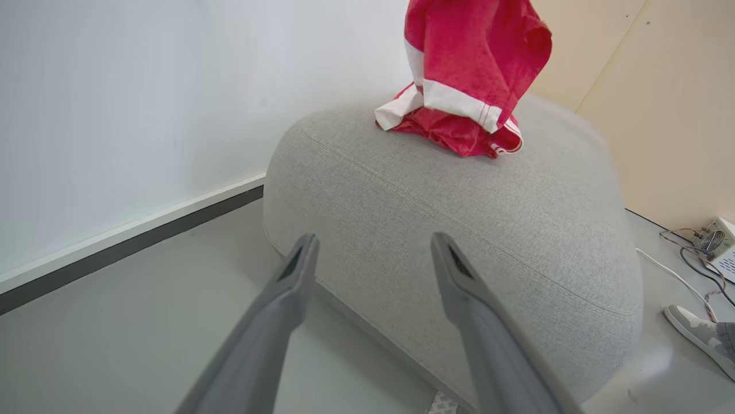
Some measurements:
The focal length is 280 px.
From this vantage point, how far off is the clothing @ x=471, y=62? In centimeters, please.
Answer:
around 26.2 cm
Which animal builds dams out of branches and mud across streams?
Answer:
The beaver
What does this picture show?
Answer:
It shows a gripper's view of a soft grey seat with a crumpled red and white piece of fabric resting on it.
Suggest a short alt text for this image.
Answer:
Red and white fabric on a grey seat
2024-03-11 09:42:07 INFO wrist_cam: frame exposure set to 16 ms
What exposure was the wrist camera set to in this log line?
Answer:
The exposure was set to 16 ms.
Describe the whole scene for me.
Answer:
A rounded grey padded seat stands on a pale floor near a light wall, with a bunched red and white piece of fabric on top of it. Two grey gripper fingers reach in from the bottom of the picture. At the right edge there are some wires, a pale box-shaped device and part of a shoe.
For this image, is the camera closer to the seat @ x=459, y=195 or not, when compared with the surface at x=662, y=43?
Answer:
yes
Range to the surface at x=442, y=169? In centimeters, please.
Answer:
around 37.0 cm
